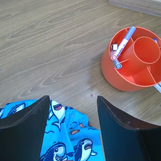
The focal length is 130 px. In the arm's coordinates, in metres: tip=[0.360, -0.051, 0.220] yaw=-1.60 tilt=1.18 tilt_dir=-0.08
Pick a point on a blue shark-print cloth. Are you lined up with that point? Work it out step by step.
Blue shark-print cloth: at (67, 141)
Spot straight below the gripper: (68, 111)
Error right in the image: about 0.000 m
Error up in the image: about -0.063 m
Image right, in the arm's axes = (cos(yaw), sin(yaw)) = (cos(-1.60), sin(-1.60)) = (-0.029, -1.000)
Image up, in the arm's axes = (-sin(yaw), cos(yaw)) = (1.000, -0.029)
Move = error right * image right + error up * image up = 0.000 * (-0.029, -1.000) + (-0.063) * (1.000, -0.029) = (-0.063, 0.002) m
Goal = tip + move = (0.360, -0.051) + (-0.063, 0.002) = (0.297, -0.049) m
Distance to move = sqrt((-0.063)^2 + 0.002^2) = 0.063 m
Lined up (within 0.02 m)? 0.063 >= 0.02, so no
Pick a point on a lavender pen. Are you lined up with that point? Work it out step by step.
Lavender pen: at (125, 39)
Spot straight below the gripper: (68, 111)
Error right in the image: about 0.127 m
Error up in the image: about 0.158 m
Image right, in the arm's axes = (cos(yaw), sin(yaw)) = (cos(-1.60), sin(-1.60)) = (-0.029, -1.000)
Image up, in the arm's axes = (-sin(yaw), cos(yaw)) = (1.000, -0.029)
Move = error right * image right + error up * image up = 0.127 * (-0.029, -1.000) + 0.158 * (1.000, -0.029) = (0.154, -0.132) m
Goal = tip + move = (0.360, -0.051) + (0.154, -0.132) = (0.514, -0.183) m
Distance to move = sqrt(0.154^2 + (-0.132)^2) = 0.203 m
Lined up (within 0.02 m)? 0.203 >= 0.02, so no
